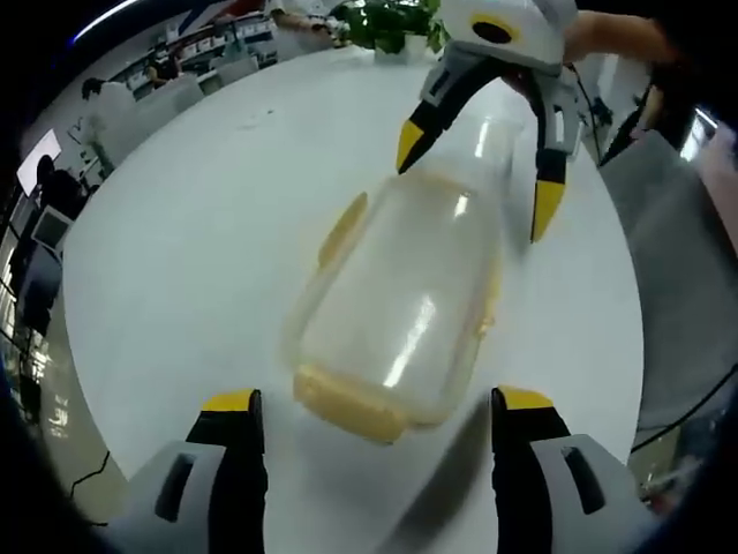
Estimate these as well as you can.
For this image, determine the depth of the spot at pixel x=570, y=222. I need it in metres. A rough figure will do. 0.20
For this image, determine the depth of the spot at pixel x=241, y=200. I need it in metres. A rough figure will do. 0.21
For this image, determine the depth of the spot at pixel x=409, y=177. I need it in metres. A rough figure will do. 0.22
